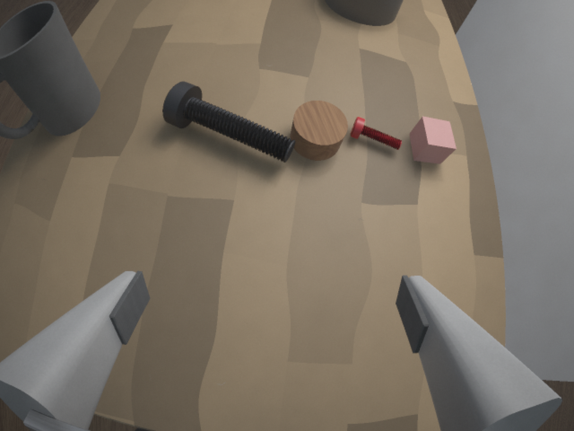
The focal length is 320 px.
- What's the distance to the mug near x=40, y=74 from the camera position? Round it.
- I'd say 18 centimetres.
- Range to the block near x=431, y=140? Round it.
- Roughly 25 centimetres.
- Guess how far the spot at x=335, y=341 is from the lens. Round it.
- 22 centimetres from the camera.
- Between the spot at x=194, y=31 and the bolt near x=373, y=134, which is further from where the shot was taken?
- That's the spot at x=194, y=31.
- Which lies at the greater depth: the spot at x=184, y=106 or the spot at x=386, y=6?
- The spot at x=386, y=6 is farther.
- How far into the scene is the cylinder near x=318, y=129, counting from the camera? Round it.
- Depth: 24 centimetres.
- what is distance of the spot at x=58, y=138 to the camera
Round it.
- It's about 25 centimetres away.
